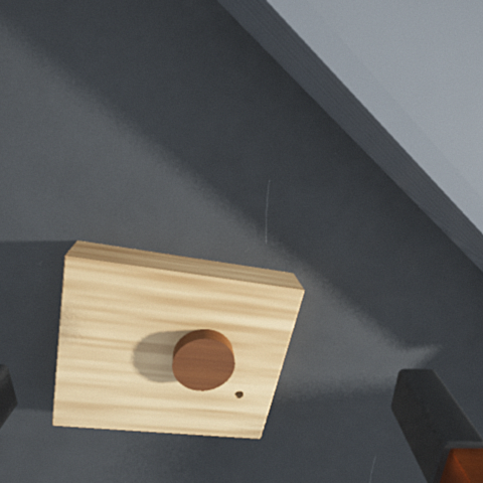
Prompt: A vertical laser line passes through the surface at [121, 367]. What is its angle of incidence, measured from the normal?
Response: 0 degrees

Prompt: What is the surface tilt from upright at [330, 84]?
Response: 0 degrees

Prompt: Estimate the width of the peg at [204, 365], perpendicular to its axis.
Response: 2.4cm

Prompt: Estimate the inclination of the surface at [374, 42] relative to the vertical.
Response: 90 degrees

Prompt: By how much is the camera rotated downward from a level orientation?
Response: 69 degrees

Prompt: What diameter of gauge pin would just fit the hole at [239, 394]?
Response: 0.4cm

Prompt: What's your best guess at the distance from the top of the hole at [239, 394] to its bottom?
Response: 0.4cm

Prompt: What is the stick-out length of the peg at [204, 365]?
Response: 0.7cm

